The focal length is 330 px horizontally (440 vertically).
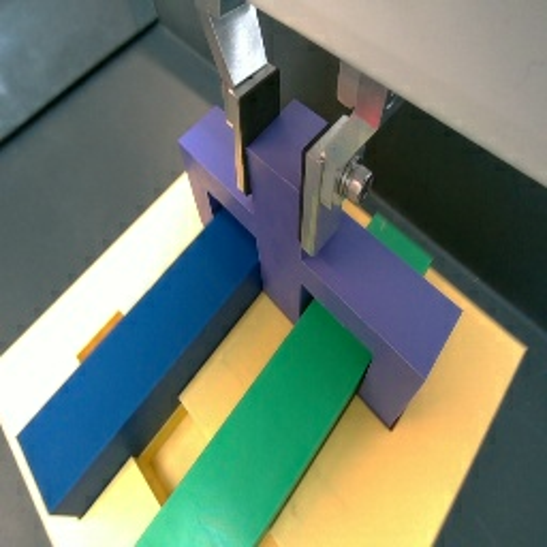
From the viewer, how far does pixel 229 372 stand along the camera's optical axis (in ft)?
0.639

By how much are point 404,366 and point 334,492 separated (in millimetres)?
68

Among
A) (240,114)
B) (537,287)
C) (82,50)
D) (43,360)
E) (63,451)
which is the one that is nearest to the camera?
(240,114)

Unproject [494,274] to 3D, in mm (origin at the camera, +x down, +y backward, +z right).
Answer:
(1, -254, 175)

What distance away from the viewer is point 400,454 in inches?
6.78

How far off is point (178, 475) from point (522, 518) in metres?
0.211

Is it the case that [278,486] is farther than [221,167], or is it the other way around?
[221,167]

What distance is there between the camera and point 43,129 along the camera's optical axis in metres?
0.366

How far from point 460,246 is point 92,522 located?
28.5cm

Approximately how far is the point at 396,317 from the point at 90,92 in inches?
15.56

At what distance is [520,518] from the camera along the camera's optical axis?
20.3 centimetres

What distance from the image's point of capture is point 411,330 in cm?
13.8

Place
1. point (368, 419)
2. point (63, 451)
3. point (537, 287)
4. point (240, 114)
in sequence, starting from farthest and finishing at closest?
point (537, 287) > point (368, 419) > point (63, 451) > point (240, 114)

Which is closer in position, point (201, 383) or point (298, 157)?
point (298, 157)

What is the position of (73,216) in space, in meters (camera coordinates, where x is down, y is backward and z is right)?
(-0.040, -0.317, -0.186)

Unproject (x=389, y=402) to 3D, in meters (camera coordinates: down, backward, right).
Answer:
(0.048, -0.162, 0.060)

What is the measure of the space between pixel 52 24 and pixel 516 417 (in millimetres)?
523

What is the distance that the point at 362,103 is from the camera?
107mm

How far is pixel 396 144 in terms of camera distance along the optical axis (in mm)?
271

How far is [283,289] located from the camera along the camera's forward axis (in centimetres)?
18.8

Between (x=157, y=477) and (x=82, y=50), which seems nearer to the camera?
(x=157, y=477)

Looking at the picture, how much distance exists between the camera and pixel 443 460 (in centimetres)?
17.0

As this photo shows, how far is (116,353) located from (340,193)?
0.131 m
